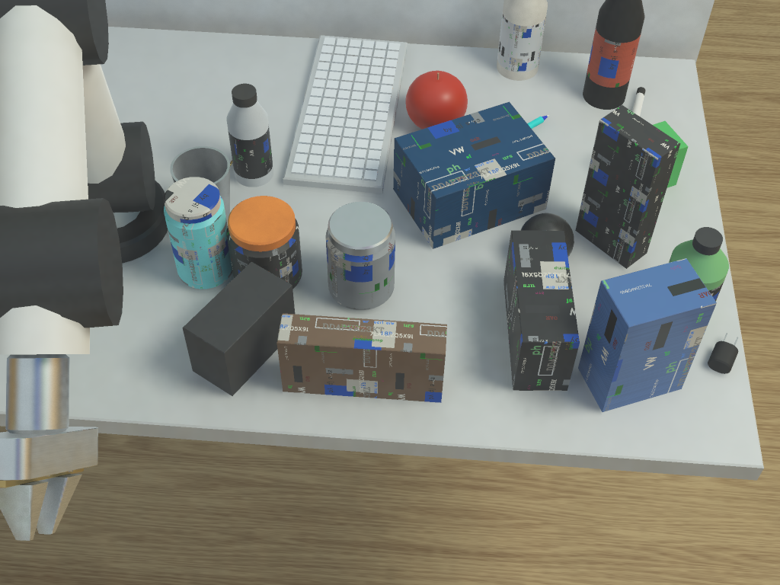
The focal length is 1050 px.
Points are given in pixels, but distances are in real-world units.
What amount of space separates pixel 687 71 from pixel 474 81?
0.311 meters

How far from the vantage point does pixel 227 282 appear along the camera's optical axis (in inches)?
49.73

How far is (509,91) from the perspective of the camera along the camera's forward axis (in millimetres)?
1490

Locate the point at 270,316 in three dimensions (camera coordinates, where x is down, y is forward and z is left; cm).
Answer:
(2.6, 114.6, 13.1)

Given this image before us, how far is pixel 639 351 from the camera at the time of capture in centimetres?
107.5

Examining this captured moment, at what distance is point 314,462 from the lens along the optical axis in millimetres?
2111

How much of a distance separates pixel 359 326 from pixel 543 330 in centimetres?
19.5

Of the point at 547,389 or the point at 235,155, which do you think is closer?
the point at 547,389

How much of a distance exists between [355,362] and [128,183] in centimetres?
34.2

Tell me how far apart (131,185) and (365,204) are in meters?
0.270

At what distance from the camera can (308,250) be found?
1.296m

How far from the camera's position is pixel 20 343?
0.809m

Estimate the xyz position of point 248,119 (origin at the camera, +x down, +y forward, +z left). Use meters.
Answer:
(-0.212, 1.283, 0.173)

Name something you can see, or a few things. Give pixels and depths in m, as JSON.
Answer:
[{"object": "charger", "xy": [723, 356], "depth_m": 1.175}]

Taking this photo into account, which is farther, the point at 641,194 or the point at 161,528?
the point at 161,528

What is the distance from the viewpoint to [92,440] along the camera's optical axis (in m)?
0.878

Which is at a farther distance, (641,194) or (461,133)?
(461,133)

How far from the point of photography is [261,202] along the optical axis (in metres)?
1.209
